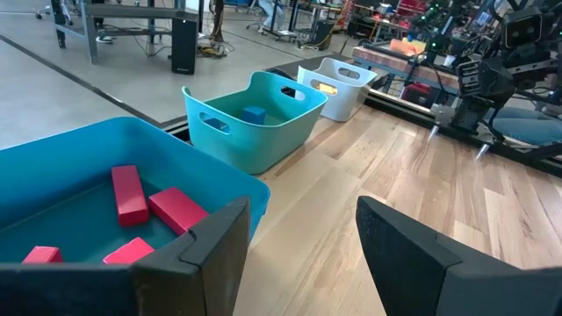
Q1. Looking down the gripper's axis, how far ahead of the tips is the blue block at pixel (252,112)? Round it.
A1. Estimated 35 centimeters.

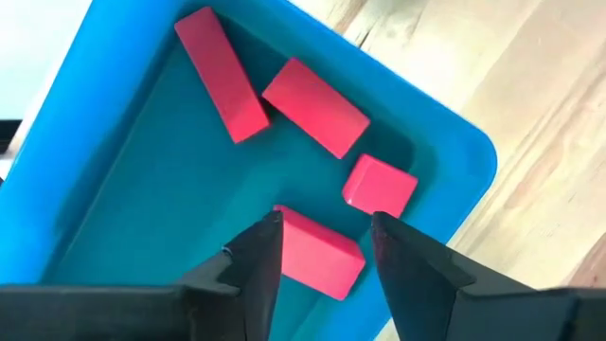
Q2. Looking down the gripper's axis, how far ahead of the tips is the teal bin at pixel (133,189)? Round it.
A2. Estimated 9 centimeters.

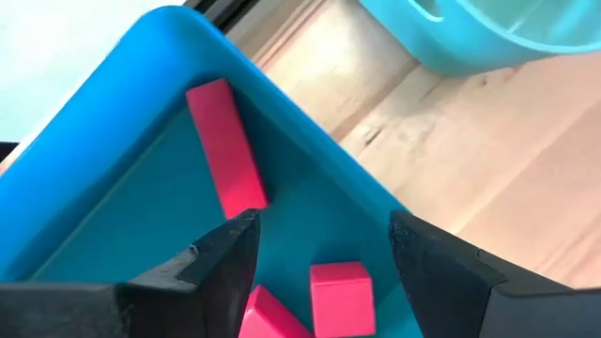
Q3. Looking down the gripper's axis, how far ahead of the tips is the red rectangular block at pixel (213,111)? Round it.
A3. Estimated 7 centimeters.

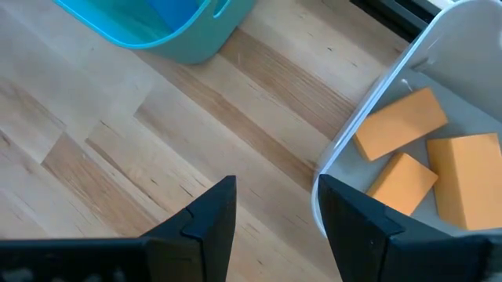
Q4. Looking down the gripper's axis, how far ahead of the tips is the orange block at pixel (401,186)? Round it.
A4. Estimated 7 centimeters.

